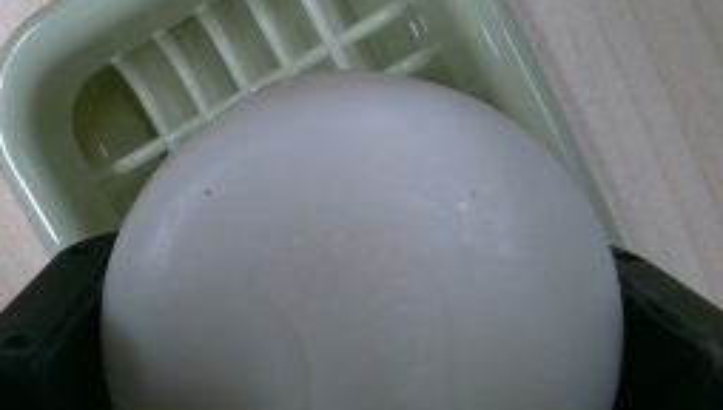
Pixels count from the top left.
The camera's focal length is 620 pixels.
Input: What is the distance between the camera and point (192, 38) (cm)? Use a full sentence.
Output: Point (192, 38) sits 11.1 cm from the camera.
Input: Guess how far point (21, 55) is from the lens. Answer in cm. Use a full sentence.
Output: The range from the camera to point (21, 55) is 9.3 cm.
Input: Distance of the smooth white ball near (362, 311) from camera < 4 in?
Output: yes
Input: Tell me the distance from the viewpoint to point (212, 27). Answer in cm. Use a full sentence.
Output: The distance from the camera to point (212, 27) is 10.8 cm.
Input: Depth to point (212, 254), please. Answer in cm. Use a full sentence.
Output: In this image, the depth of point (212, 254) is roughly 6.6 cm.
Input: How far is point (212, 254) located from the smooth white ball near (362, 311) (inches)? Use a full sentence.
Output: From point (212, 254) to the smooth white ball near (362, 311) it is 0.7 in.
